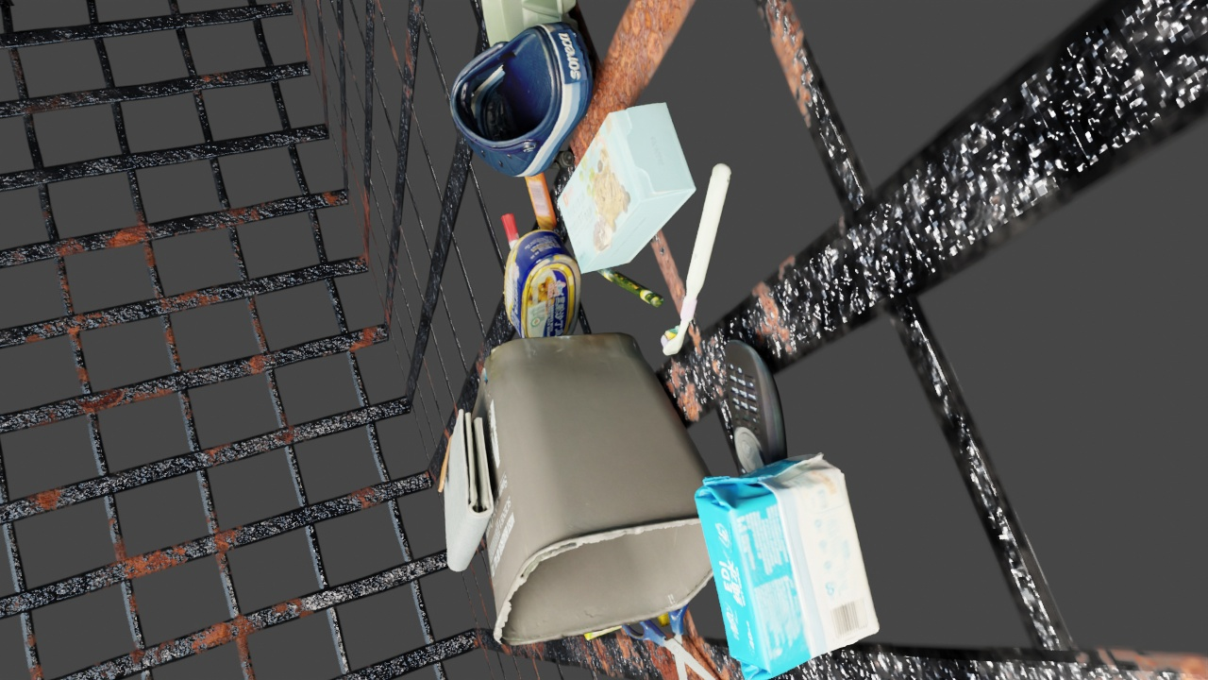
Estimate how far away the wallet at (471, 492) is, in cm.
77.5
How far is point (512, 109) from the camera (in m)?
0.750
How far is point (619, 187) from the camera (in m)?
0.693
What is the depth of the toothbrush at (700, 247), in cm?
66.0
